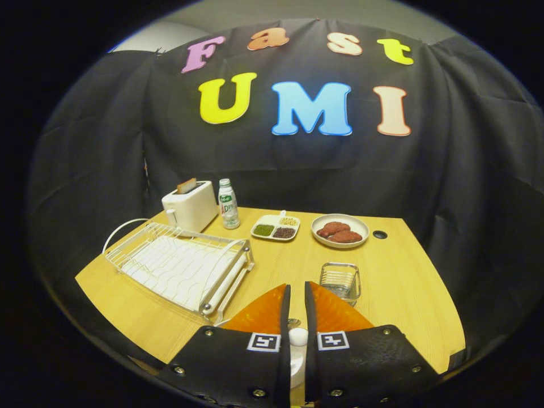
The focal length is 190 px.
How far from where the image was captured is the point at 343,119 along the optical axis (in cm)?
69.9

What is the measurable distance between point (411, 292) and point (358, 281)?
0.189 meters

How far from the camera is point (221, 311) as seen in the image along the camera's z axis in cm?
31.0

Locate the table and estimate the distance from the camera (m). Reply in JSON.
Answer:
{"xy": [413, 294], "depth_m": 0.294}

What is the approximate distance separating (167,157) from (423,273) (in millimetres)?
1276

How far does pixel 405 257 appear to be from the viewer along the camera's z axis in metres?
0.434

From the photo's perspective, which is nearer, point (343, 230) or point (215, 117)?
point (343, 230)

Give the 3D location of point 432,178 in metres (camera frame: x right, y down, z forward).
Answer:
(0.791, -0.164, 0.667)

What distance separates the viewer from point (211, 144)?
2.791 feet

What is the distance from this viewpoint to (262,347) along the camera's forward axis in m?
0.056

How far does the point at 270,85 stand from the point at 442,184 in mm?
1004

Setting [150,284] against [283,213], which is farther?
[283,213]

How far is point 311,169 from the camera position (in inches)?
32.06

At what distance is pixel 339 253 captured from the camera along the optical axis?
1.673ft

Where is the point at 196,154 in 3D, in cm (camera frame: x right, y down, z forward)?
(-39.7, -29.4, 88.1)

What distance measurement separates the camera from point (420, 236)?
776 mm

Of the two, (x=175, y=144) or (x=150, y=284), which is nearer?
(x=150, y=284)

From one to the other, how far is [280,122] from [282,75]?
287 millimetres

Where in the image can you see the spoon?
(296, 335)
